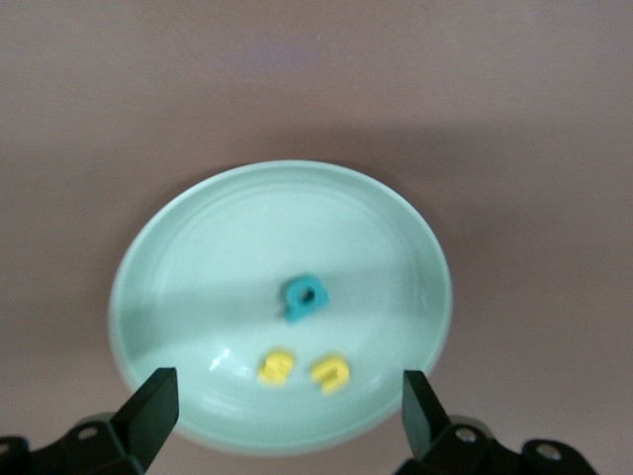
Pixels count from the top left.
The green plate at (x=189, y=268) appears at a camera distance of 22.8 centimeters.
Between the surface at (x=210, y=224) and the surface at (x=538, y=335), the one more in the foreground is the surface at (x=210, y=224).
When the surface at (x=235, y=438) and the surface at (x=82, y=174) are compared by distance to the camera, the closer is the surface at (x=82, y=174).
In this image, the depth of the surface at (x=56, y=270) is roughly 22.2 centimeters.
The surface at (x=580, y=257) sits 27.1 centimeters from the camera.
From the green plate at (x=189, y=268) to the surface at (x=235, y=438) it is 12.5 centimeters.
